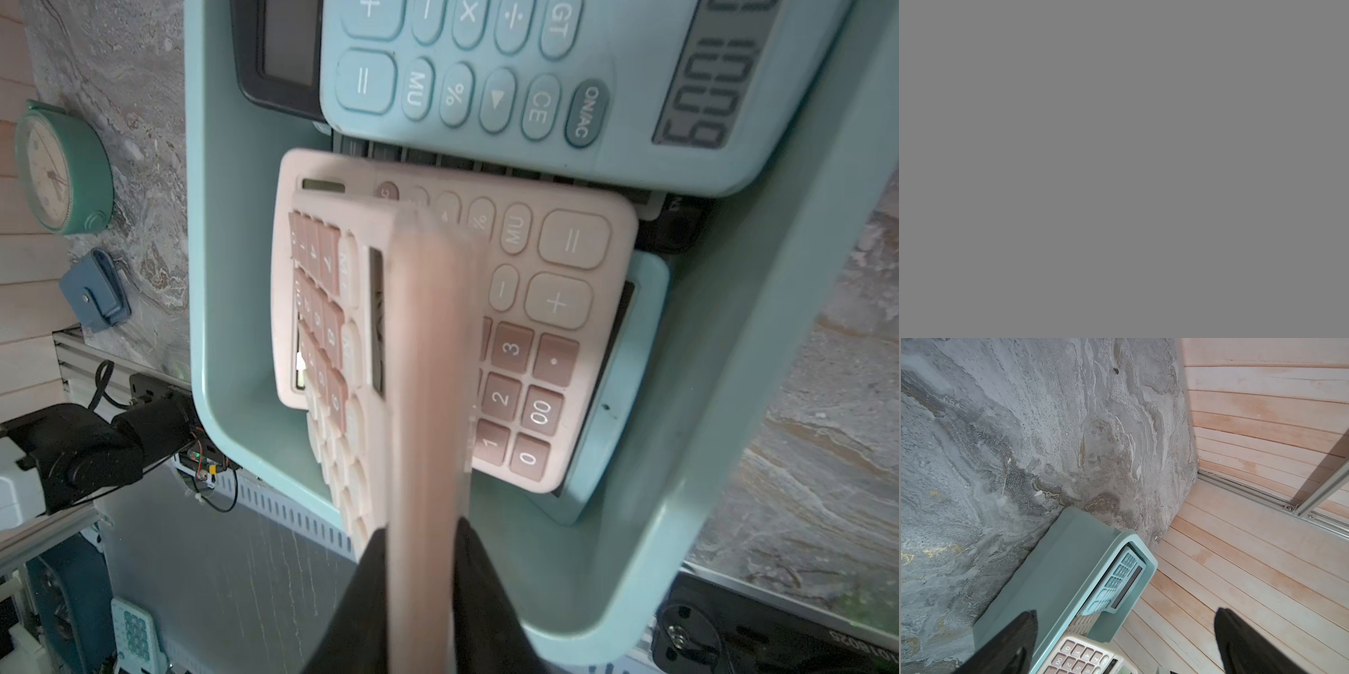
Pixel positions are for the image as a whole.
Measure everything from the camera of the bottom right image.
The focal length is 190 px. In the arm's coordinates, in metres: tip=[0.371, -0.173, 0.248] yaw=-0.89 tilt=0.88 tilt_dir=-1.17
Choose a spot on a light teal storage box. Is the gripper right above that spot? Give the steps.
Light teal storage box: pixel (1064, 567)
Where the gripper would land: (971, 469)
Error right in the picture ~ 0.031 m
Error up in the picture ~ -0.125 m
Picture right, in the arm's axes = (cos(yaw), sin(yaw)) = (cos(-0.89), sin(-0.89)) = (0.629, -0.777)
Picture up, in the arm's axes = (-sin(yaw), cos(yaw)) = (0.777, 0.629)
Move = error right * picture right + error up * picture up = 0.031 * (0.629, -0.777) + (-0.125) * (0.777, 0.629) = (-0.078, -0.103) m
Goal = tip + move = (0.371, -0.173) + (-0.078, -0.103) = (0.293, -0.276) m
Length of the move = sqrt((-0.078)**2 + (-0.103)**2) = 0.129 m
Lined up (within 0.02 m)? 0.129 >= 0.02, so no
